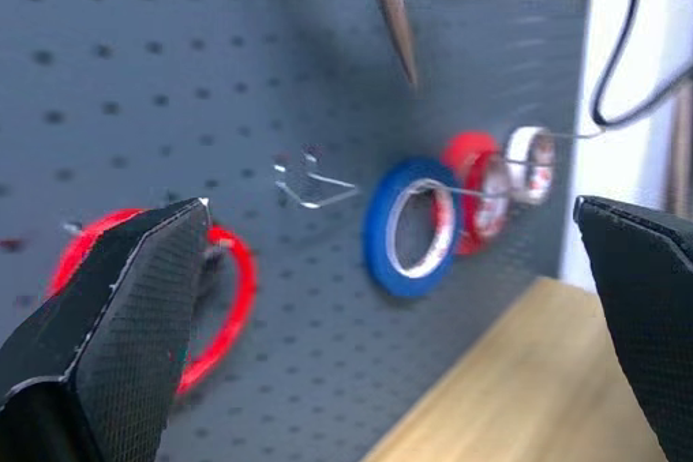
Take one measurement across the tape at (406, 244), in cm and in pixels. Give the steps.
Actual size ~ 10.8 cm
Opposite edges: (393, 293), (431, 160)
Size in the image = sqrt((431 - 393)**2 + (293 - 160)**2) = 138 px
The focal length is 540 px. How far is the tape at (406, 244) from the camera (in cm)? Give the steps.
Depth = focal length * actual size / size in the image = 540 * 10.8 / 138 = 42.3 cm
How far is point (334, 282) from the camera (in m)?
0.375
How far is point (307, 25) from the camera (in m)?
0.313
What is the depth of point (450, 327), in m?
0.533
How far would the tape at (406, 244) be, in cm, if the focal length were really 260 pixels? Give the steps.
Depth = focal length * actual size / size in the image = 260 * 10.8 / 138 = 20.3 cm
